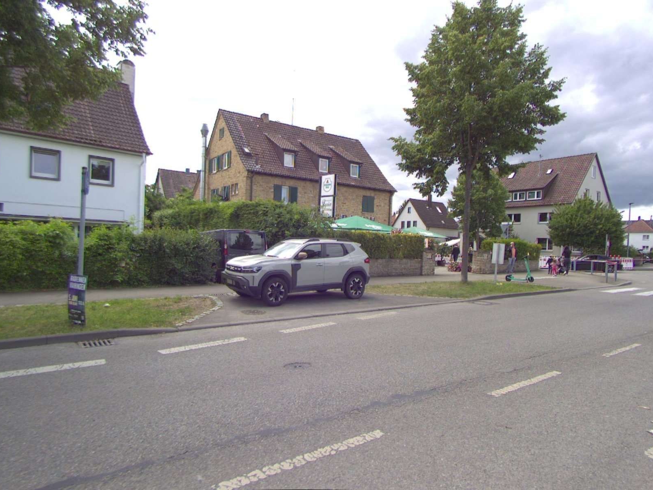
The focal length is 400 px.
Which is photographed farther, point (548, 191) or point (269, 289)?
point (548, 191)

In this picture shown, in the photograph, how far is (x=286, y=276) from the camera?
33.3 feet

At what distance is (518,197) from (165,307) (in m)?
51.6

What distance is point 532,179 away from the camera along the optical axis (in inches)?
2041

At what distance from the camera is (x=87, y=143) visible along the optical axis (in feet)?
66.0

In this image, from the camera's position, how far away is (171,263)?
12691 millimetres

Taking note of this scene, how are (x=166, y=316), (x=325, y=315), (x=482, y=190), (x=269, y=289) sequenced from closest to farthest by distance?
(x=166, y=316)
(x=325, y=315)
(x=269, y=289)
(x=482, y=190)

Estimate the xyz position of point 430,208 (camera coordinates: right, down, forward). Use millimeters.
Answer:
(17214, -5910, 67971)

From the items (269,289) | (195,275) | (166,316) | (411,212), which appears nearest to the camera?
(166,316)

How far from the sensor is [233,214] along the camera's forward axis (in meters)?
18.2

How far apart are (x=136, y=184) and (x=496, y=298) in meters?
19.0

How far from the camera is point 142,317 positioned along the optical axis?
7.32 metres

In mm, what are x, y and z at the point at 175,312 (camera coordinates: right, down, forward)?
(-3254, 1392, 8484)

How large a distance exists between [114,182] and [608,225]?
1734 inches

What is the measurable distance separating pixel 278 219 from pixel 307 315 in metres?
7.73

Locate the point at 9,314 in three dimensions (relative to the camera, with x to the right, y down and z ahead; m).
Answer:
(-5.98, 1.25, 7.25)

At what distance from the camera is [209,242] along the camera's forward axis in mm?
13878

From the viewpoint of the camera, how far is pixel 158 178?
185ft

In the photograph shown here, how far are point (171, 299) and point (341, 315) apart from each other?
4481 mm

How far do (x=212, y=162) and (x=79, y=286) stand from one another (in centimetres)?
3036

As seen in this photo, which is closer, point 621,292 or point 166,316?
point 166,316

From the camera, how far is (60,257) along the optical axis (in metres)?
11.0

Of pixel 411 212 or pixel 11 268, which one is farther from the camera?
pixel 411 212
